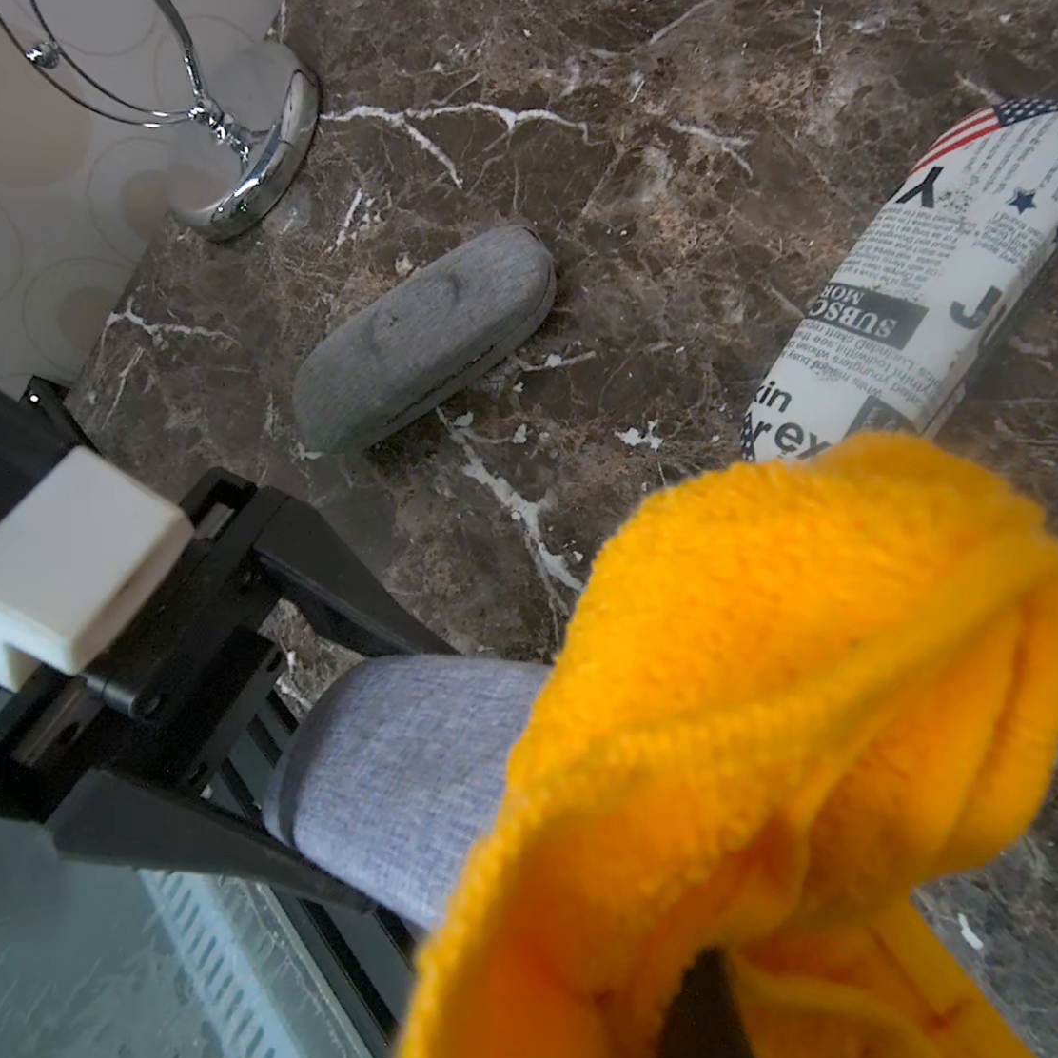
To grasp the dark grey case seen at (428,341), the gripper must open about 6.2 centimeters.
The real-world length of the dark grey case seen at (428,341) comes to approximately 16.6 centimeters.
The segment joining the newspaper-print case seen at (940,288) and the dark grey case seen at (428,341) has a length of 23.0 centimeters.
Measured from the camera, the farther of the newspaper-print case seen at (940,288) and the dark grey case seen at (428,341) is the dark grey case.
